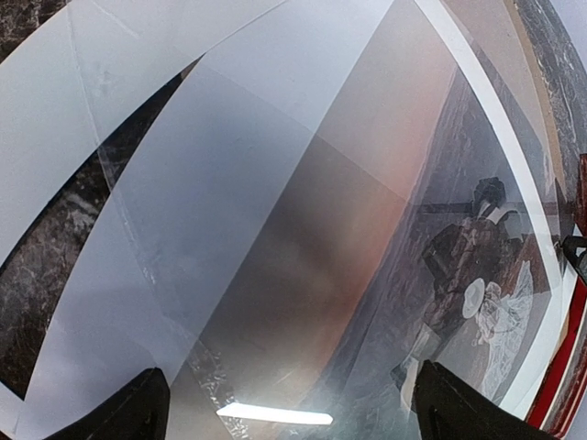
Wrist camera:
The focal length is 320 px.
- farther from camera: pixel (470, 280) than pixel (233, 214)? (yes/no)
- Yes
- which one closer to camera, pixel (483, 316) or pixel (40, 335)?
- Pixel (40, 335) is closer.
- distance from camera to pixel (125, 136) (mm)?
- 85 millimeters.
